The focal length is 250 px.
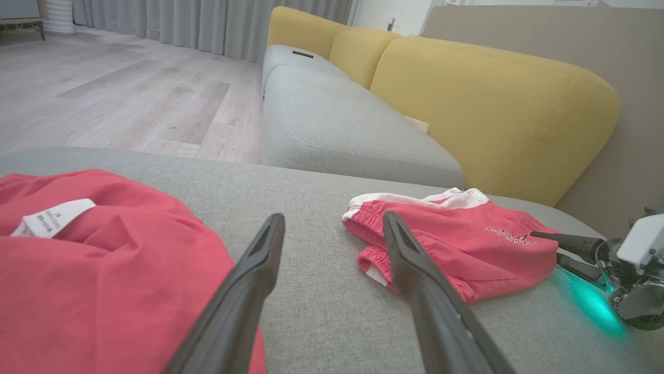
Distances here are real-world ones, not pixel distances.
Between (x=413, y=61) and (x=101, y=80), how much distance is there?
177.0 cm

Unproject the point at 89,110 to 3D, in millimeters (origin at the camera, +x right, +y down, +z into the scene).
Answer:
(-1106, -399, 1105)

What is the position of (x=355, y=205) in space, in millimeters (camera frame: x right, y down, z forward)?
(25, 8, 272)

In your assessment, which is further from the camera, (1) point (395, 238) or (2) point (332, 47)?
(2) point (332, 47)

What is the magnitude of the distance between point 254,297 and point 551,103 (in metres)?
0.826

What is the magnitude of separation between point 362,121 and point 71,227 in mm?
683

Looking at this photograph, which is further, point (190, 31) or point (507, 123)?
point (190, 31)

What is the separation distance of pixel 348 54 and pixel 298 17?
840mm

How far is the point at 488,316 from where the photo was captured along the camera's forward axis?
0.229 metres

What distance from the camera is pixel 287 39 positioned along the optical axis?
96.12 inches

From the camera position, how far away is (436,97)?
0.988 m

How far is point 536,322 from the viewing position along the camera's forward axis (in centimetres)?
23.8

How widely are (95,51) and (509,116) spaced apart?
9.139 feet

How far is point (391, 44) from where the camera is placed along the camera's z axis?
1.408 m

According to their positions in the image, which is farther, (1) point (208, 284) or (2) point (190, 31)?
(2) point (190, 31)

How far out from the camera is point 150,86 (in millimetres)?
1560

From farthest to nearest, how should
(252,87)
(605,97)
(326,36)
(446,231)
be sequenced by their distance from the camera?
(326,36), (252,87), (605,97), (446,231)

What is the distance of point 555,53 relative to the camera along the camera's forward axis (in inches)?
34.15

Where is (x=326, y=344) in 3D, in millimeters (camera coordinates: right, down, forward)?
(-4, 101, 173)

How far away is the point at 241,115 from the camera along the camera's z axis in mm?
1543

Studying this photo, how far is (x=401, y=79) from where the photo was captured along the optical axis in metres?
1.246

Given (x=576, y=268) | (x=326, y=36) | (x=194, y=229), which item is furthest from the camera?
(x=326, y=36)

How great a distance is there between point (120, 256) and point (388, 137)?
67.5cm
